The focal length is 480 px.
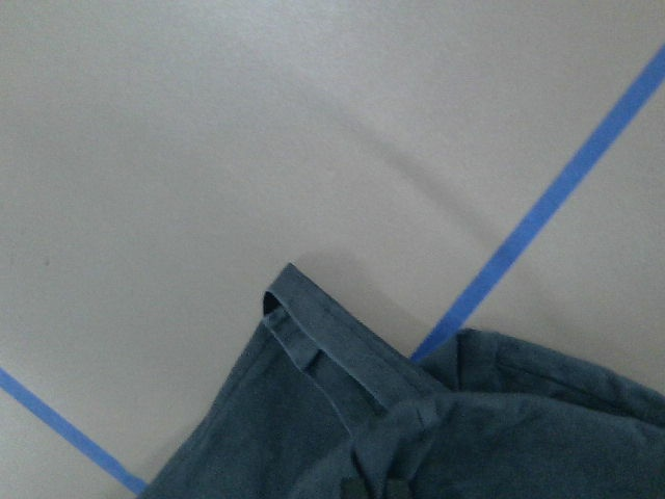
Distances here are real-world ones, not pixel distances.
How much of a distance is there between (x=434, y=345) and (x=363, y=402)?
0.044 m

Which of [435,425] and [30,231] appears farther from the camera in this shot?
[30,231]

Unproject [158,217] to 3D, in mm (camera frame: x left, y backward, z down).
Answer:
(90, -248, -16)

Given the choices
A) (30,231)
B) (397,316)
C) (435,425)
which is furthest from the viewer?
(30,231)

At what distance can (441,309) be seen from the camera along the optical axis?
0.766 ft

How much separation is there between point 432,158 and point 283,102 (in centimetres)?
7.7

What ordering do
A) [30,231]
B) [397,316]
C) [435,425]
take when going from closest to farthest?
[435,425]
[397,316]
[30,231]

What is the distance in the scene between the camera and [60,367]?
0.266 metres

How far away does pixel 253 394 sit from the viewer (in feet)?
0.804

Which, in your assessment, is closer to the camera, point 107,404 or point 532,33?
point 532,33

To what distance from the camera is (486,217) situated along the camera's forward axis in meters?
0.227

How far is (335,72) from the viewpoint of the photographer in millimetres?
230

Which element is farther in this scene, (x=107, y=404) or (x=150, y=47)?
(x=107, y=404)

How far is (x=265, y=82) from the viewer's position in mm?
235

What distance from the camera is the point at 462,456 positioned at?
0.720 ft

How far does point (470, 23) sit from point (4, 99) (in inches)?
9.51

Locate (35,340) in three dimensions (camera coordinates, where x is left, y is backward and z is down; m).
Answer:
(0.166, -0.267, 0.051)

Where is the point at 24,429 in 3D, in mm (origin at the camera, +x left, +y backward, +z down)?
(177, -274, 104)

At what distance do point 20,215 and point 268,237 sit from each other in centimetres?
13.9

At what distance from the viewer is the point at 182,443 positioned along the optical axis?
0.259 meters

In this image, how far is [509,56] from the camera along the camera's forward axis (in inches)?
8.63

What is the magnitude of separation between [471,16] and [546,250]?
113mm

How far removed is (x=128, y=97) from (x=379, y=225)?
5.64 inches
